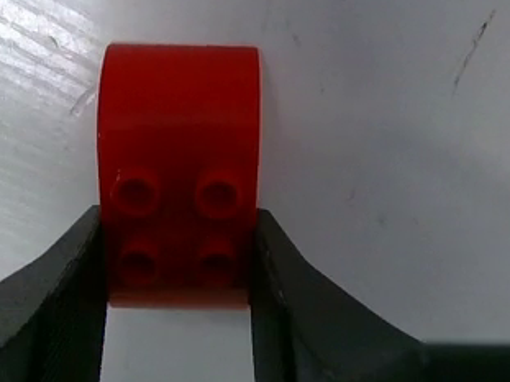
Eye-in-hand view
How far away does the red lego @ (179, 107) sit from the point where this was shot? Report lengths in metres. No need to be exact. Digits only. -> 0.12
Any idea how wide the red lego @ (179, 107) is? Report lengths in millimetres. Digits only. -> 31
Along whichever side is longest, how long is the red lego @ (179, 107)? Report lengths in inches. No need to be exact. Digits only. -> 2
